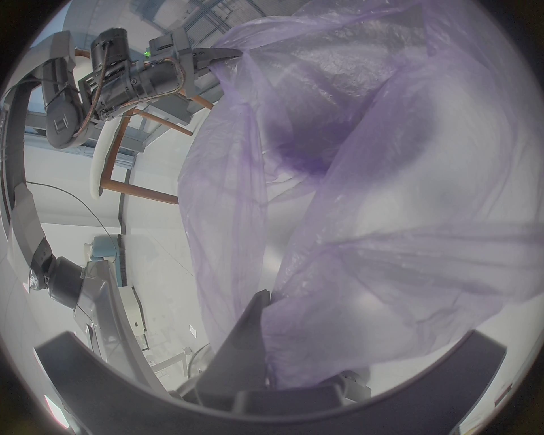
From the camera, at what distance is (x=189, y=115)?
775 millimetres

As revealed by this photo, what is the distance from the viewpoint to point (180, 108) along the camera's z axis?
0.71 m

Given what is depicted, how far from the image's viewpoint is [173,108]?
0.68 meters

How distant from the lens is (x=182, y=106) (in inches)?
28.28
